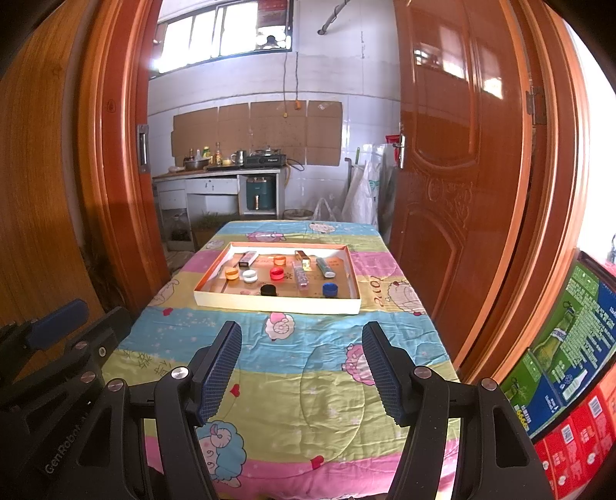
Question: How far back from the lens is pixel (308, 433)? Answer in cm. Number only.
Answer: 21.4

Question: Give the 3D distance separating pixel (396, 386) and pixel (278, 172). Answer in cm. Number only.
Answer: 181.3

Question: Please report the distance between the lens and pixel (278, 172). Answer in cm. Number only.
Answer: 171.2

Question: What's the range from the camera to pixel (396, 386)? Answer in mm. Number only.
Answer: 71

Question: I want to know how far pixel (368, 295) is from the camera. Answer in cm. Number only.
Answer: 45.2

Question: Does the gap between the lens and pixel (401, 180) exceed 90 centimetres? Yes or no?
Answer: yes

